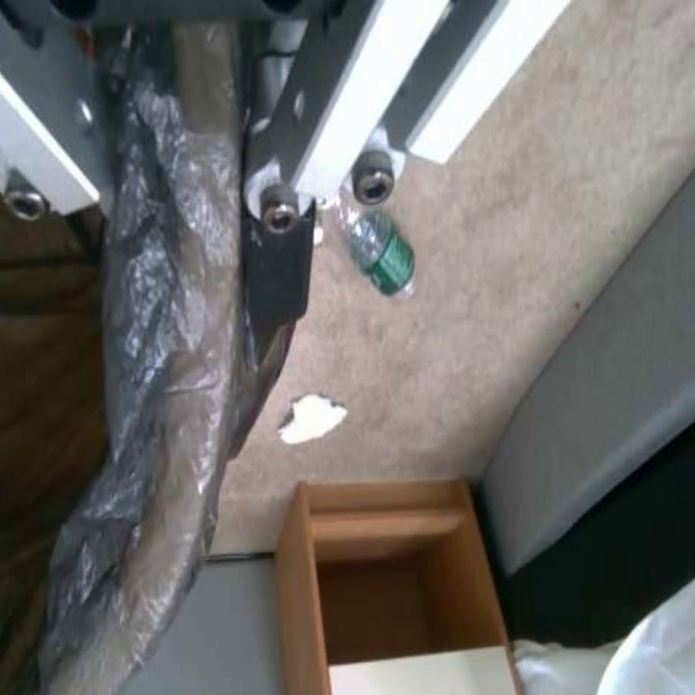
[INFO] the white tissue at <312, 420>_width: 11.4 cm
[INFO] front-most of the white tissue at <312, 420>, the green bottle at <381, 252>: the green bottle
